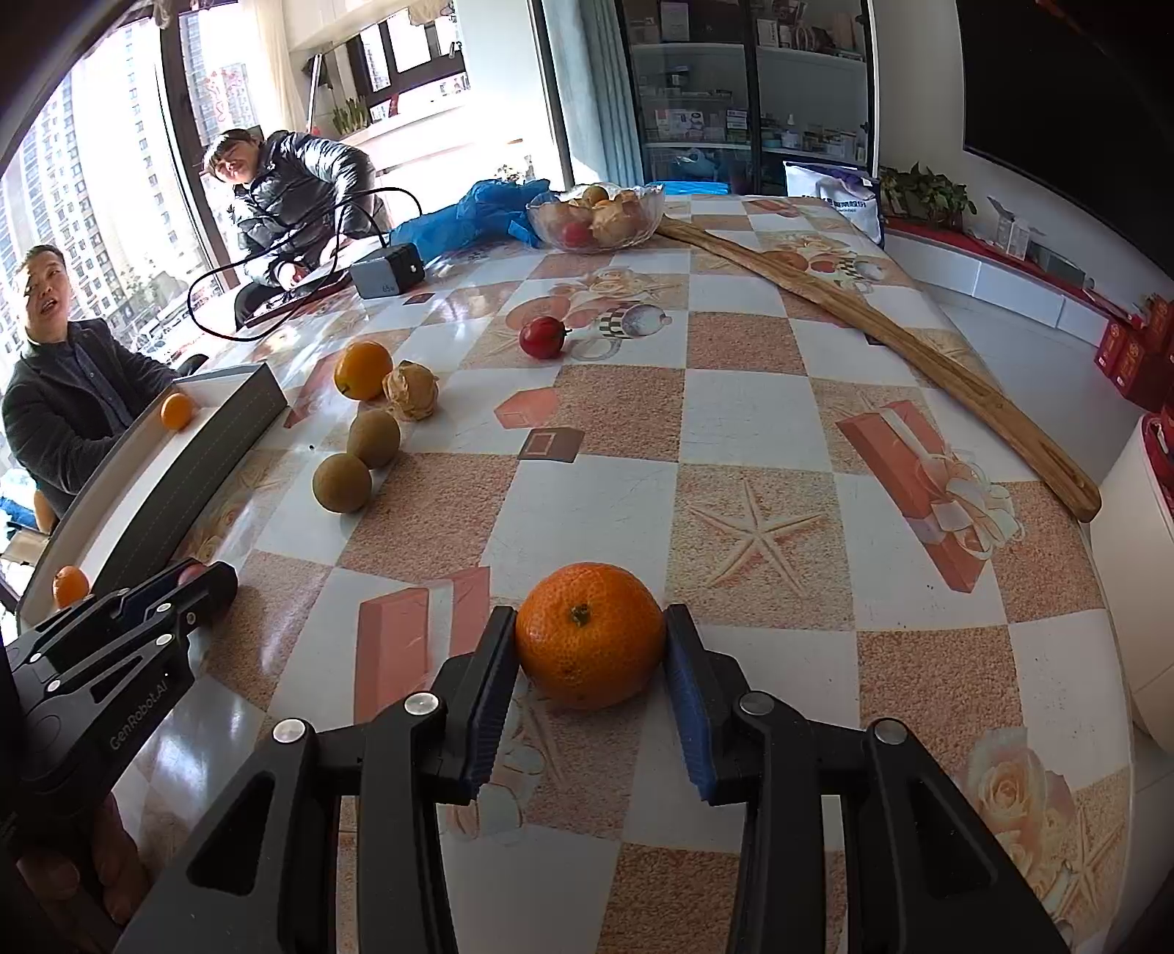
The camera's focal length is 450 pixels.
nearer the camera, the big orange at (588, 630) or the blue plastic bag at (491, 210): big orange
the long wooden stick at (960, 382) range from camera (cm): 16.6
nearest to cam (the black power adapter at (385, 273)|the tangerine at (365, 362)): tangerine
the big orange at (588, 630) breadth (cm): 3.6
